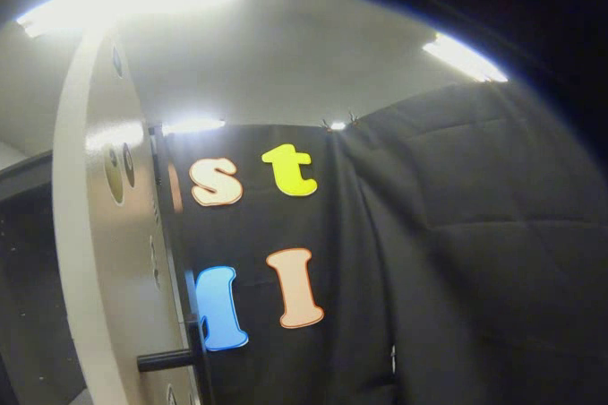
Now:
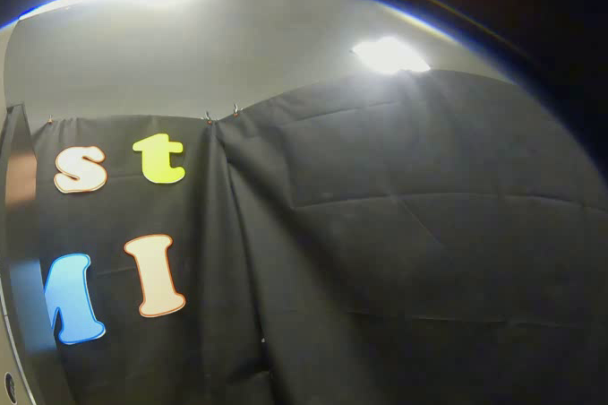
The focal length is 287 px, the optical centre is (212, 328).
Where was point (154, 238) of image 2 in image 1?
[294, 252]
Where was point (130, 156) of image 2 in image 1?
[261, 168]
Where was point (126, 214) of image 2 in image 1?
[265, 227]
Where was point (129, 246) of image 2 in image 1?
[271, 259]
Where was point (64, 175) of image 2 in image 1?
[200, 187]
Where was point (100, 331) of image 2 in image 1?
[243, 339]
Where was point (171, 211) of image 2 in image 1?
[308, 225]
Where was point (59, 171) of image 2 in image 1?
[195, 184]
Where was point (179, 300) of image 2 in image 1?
[318, 313]
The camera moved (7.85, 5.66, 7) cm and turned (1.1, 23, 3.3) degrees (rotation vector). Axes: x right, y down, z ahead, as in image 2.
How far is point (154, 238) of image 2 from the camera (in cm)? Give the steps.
Same point in image 1: (294, 252)
Lens distortion: too large to triangulate
Depth by eye ~ 94.6 cm
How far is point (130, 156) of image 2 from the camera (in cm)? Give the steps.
Same point in image 1: (261, 168)
Lens distortion: too large to triangulate
Depth by eye ~ 86.7 cm
